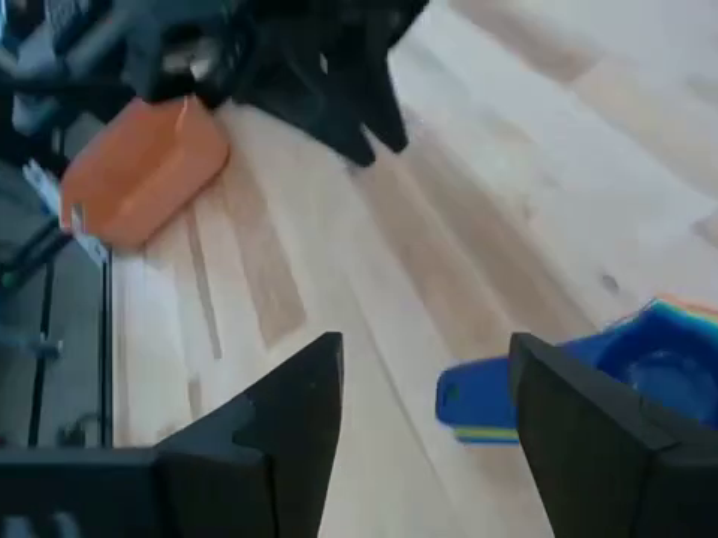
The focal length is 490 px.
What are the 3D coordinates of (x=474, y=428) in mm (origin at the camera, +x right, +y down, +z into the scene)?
(54, 74, 220)

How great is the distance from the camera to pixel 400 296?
35.6 centimetres

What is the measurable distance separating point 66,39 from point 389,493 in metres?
1.12

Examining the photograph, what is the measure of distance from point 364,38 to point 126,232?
42.3cm

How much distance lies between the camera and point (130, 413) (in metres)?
0.46

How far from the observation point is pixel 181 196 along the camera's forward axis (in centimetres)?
57.7

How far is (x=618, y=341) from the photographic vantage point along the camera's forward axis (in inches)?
7.67

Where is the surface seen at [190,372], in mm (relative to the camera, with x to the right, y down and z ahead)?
(-152, 94, 445)

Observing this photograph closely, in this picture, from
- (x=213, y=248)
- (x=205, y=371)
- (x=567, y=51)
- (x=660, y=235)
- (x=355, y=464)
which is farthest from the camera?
(x=213, y=248)

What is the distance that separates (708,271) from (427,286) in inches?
6.67

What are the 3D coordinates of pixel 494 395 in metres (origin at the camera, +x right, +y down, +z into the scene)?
(0.062, 0.058, 0.219)

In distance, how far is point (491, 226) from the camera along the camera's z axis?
34.1 centimetres

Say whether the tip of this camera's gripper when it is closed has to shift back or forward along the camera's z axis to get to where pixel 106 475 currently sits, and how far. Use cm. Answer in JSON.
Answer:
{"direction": "back", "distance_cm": 7.3}

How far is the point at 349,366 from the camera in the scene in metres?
0.35

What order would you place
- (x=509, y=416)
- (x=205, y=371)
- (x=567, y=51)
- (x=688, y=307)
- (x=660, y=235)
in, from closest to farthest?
(x=509, y=416), (x=688, y=307), (x=660, y=235), (x=567, y=51), (x=205, y=371)

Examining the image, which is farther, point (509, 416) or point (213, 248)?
point (213, 248)

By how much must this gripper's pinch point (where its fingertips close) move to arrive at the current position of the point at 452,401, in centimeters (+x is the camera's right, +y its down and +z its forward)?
(3.0, 4.4, 12.4)

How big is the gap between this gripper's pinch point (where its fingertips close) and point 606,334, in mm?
127

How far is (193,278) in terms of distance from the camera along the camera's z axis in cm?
51.4

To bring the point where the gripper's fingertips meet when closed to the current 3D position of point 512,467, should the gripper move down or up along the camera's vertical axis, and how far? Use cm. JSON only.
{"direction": "down", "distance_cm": 8.9}

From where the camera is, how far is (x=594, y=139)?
1.073ft

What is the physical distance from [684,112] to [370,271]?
0.24m

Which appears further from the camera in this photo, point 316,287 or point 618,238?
point 316,287

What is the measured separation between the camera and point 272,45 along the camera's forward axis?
0.769 feet

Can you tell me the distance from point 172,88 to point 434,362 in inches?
8.59

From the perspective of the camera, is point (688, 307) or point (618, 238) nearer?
point (688, 307)

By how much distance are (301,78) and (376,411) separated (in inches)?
8.27
